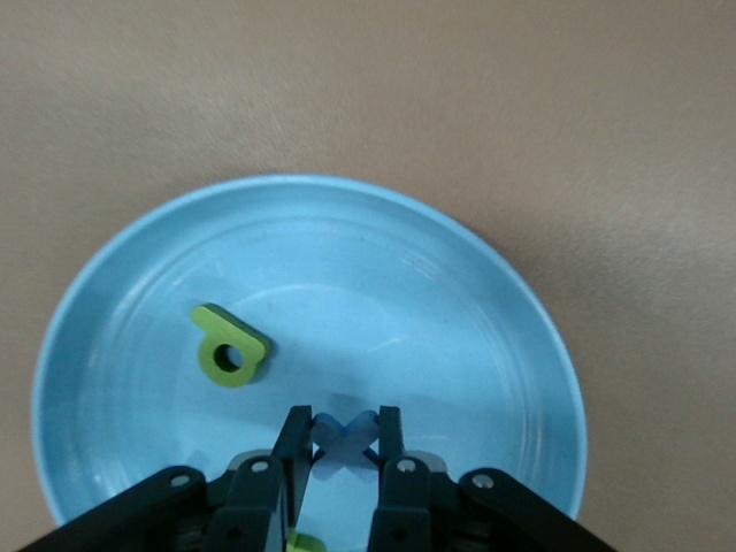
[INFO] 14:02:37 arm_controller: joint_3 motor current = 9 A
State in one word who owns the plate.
Unknown
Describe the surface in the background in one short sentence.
It is a plain, smooth tan or brown surface.
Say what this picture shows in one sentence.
A black gripper holds a small blue X-shaped piece over a light blue plate, which also has a green piece with a round hole on it.
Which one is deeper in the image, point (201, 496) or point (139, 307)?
point (139, 307)
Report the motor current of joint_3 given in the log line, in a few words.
9 A
